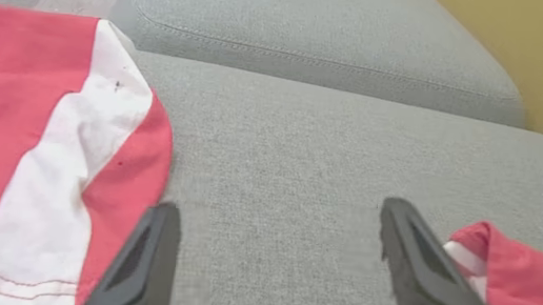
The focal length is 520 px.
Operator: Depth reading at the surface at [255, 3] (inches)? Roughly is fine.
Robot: Around 25 inches.
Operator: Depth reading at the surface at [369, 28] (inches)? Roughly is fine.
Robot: Around 26 inches.
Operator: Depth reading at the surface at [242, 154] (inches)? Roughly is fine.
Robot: Around 12 inches.
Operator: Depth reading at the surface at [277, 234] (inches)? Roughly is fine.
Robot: Around 10 inches.
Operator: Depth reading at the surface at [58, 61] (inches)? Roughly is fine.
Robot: Around 12 inches.
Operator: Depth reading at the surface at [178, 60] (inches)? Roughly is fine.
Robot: Around 17 inches.
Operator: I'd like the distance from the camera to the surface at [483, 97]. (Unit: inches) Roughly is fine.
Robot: Estimated at 26 inches.
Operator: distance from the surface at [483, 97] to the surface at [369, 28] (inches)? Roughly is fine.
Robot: It comes to 7 inches.
